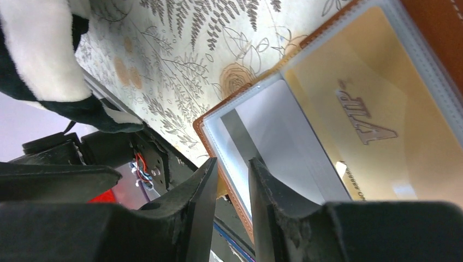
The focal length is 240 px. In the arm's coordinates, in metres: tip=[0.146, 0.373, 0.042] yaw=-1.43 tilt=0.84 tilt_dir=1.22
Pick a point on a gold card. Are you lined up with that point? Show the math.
Gold card: pixel (383, 131)
Where the gripper would land if it went straight down: (245, 154)
Error right in the picture: about 0.068 m
Error up in the picture: about 0.038 m
Picture right, in the arm's axes = (cos(yaw), sin(yaw)) = (cos(-1.43), sin(-1.43)) = (0.140, -0.990)
Picture up, in the arm's axes = (-sin(yaw), cos(yaw)) = (0.990, 0.140)
Move = error right * picture right + error up * picture up = 0.068 * (0.140, -0.990) + 0.038 * (0.990, 0.140) = (0.047, -0.062) m
Goal = tip + move = (0.146, 0.373) + (0.047, -0.062) = (0.193, 0.311) m
Distance to move = sqrt(0.047^2 + (-0.062)^2) = 0.078 m
Lined up (within 0.02 m)? 0.078 >= 0.02, so no
